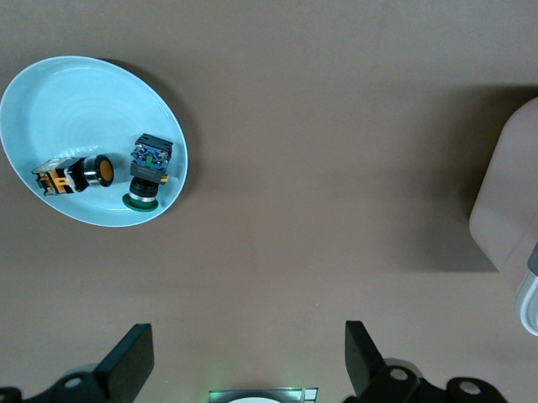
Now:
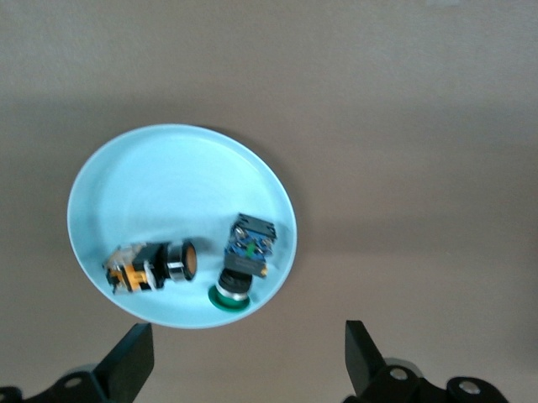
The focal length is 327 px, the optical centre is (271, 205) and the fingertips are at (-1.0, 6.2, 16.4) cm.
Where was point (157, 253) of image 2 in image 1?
[76, 163]
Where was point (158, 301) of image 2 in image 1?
[81, 202]
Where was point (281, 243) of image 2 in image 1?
[179, 159]
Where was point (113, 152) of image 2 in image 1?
[30, 79]
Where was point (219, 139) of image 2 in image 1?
[119, 71]
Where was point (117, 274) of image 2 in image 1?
[44, 178]
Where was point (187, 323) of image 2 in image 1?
[108, 222]
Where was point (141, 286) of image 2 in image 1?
[66, 189]
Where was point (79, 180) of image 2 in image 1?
[5, 102]
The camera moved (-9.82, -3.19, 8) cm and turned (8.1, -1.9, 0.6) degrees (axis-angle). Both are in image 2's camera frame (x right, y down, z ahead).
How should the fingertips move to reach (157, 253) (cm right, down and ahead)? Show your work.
Match in image 1: (76, 163)
Lens distortion: small
Corrected for the turn = (76, 163) rotated by (-8.1, 1.9, -0.6) degrees = (92, 212)
Shift in x = 92 - 157 = -65 px
Pixels from centre = 92 - 271 = -179 px
Depth = (focal length × move right - pixels from centre × move ahead) / shift = (327 × (-9.82) - (-179) × 8) / (-65) = (-3211.14 - (-1432)) / (-65) = -1779.14 / (-65) = 27.4 cm
Right of the camera ≈ -9.7 cm
Down from the camera ≈ 4.1 cm
From the fingertips = (right, down, depth) - fingertips = (-9.7, 4.1, 27.4) - (-1.0, 6.2, 16.4) = (-8.7, -2.1, 11.0) cm
Would closing now pinch that exact spot? no
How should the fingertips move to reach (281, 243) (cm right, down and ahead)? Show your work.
Match in image 1: (179, 159)
Lens distortion: small
Corrected for the turn = (179, 159) rotated by (-8.1, 1.9, -0.6) degrees = (191, 207)
Shift in x = 191 - 281 = -90 px
Pixels from centre = 191 - 271 = -80 px
Depth = (focal length × move right - pixels from centre × move ahead) / shift = (327 × (-9.82) - (-80) × 8) / (-90) = (-3211.14 - (-640)) / (-90) = -2571.14 / (-90) = 28.6 cm
Right of the camera = (x - centre x) × depth / focal length = (281 - 271) × 28.6 / 327 = 0.9 cm
Down from the camera = (y - centre y) × depth / focal length = (243 - 205) × 28.6 / 327 = 3.3 cm
From the fingertips = (right, down, depth) - fingertips = (0.9, 3.3, 28.6) - (-1.0, 6.2, 16.4) = (1.9, -2.9, 12.2) cm
Would closing now pinch that exact spot? no
